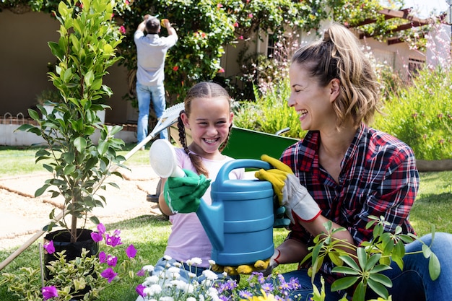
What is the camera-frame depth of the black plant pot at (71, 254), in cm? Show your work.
Opposite edges: (76, 228), (76, 299)
Real span parallel to the image plane ≈ 29.1 cm
Span in pixels = 299 - 228 = 71 px
Focal length ≈ 480 px
Distance = focal length × real span / span in pixels = 480 × 29.1 / 71 = 196.7 cm
